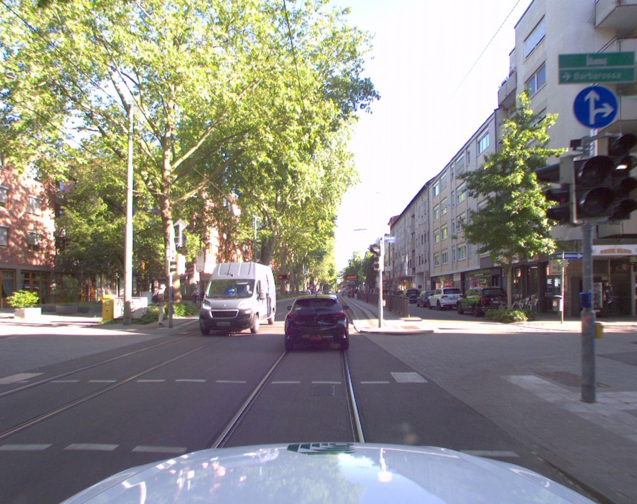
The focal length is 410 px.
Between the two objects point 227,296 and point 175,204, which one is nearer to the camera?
point 227,296

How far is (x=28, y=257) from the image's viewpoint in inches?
1336

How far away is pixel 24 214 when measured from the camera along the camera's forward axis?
33863 mm

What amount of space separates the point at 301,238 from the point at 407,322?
5552 cm

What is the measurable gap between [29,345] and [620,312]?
2582cm

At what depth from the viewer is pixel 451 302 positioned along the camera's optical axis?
94.6ft

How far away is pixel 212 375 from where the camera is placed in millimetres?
7178

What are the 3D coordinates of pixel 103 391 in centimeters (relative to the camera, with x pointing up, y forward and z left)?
(-217, 621, 339)

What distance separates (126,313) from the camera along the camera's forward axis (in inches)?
711

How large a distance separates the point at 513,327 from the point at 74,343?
15231mm

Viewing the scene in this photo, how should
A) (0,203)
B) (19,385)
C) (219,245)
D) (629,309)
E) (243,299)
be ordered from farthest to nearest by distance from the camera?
(219,245)
(0,203)
(629,309)
(243,299)
(19,385)

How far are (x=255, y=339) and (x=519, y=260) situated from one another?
17.4 meters

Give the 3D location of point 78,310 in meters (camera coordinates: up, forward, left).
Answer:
(-3.80, 26.26, 15.74)

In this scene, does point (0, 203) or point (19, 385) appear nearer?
point (19, 385)

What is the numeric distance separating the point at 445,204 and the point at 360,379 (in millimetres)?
42416

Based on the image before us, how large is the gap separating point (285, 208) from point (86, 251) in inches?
861

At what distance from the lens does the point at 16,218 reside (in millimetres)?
32965

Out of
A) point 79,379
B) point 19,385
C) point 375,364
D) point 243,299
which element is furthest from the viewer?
point 243,299

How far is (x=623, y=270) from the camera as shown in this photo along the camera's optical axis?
21052 mm

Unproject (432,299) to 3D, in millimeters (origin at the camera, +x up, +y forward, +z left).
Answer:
(-3664, 31368, -8790)

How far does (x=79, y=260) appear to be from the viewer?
3681cm

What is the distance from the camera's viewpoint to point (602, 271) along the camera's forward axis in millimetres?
22405
